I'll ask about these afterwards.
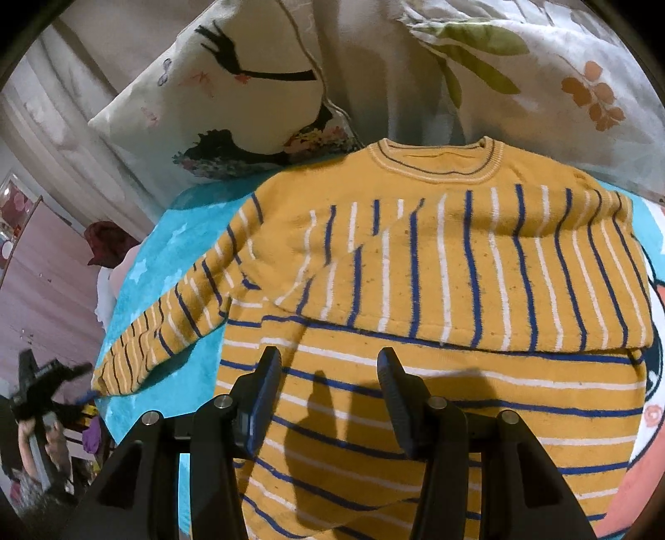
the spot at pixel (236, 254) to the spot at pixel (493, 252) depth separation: 10.1cm
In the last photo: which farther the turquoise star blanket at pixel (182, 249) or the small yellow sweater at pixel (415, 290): The turquoise star blanket
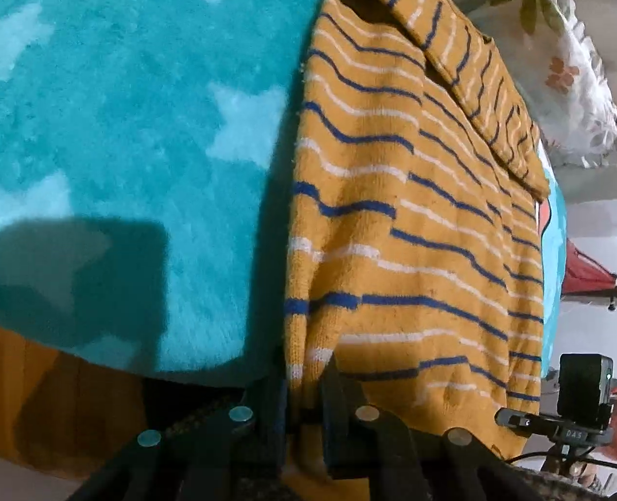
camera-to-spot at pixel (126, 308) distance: 9.8cm
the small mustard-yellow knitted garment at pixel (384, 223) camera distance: 12.4cm
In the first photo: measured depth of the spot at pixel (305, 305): 19.7cm
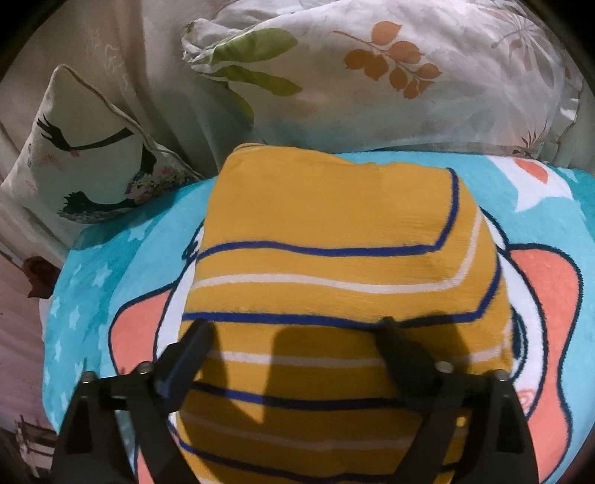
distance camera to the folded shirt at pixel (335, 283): 10.9cm
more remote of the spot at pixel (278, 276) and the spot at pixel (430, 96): The spot at pixel (430, 96)
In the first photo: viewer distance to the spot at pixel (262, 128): 24.5cm
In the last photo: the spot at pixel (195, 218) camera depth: 25.0cm
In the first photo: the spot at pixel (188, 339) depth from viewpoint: 23.6cm
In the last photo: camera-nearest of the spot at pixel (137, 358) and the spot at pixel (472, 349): The spot at pixel (472, 349)
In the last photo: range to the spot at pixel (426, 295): 9.4cm
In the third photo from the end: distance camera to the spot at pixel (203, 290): 23.9cm
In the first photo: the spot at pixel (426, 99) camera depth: 23.3cm
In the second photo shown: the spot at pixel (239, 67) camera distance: 12.7cm
